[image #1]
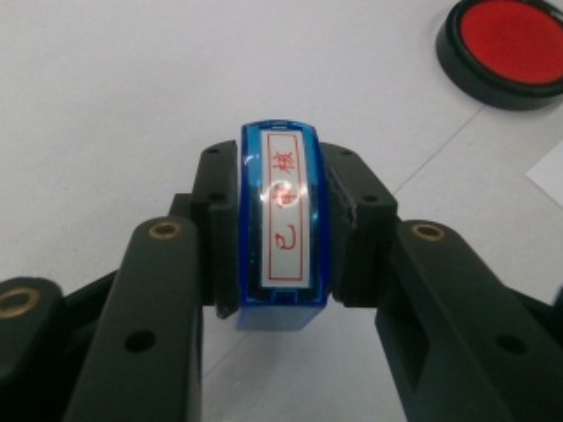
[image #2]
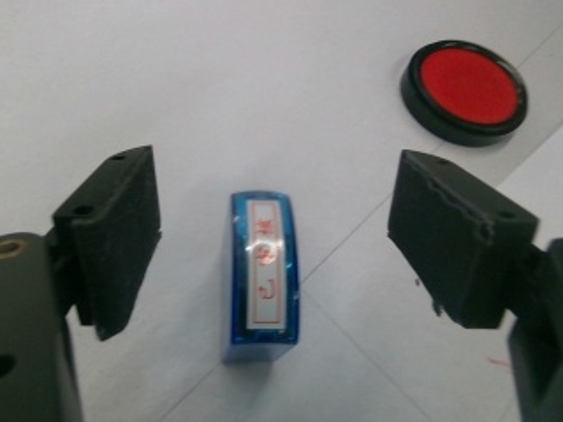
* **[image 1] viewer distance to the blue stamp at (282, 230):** 86 millimetres
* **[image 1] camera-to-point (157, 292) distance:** 61 millimetres
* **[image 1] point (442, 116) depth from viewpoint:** 190 millimetres
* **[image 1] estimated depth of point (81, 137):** 162 millimetres
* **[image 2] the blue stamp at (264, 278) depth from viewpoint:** 108 millimetres
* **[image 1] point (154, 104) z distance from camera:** 173 millimetres
